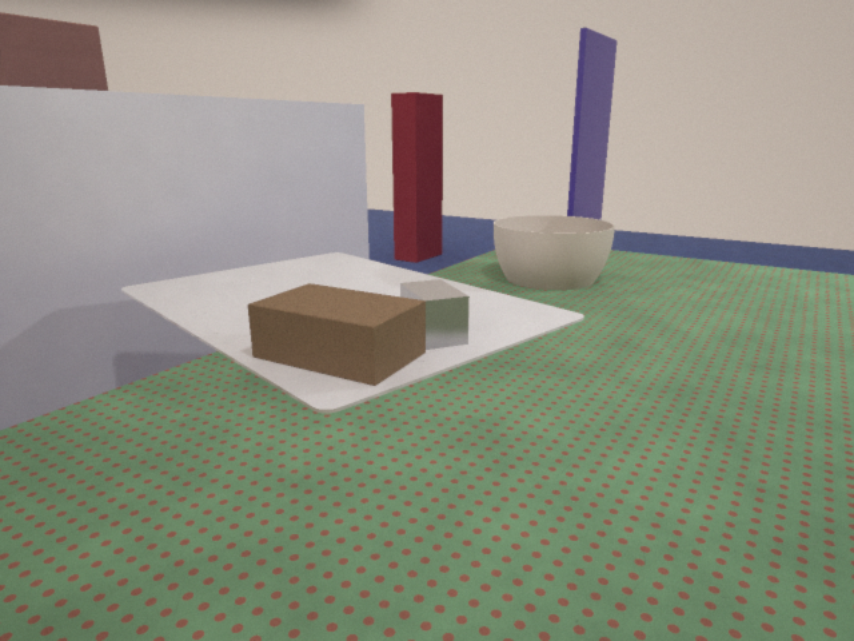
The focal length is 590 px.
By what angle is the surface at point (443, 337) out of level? 90 degrees.
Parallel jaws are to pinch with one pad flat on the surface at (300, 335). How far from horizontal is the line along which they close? 0 degrees.
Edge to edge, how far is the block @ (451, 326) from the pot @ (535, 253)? 6.8 inches.
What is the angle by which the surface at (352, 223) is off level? 90 degrees.
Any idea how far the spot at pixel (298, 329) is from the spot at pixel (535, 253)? 13.6 inches.
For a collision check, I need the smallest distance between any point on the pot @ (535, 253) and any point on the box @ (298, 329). 9.9 inches.
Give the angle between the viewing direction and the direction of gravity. 72 degrees.
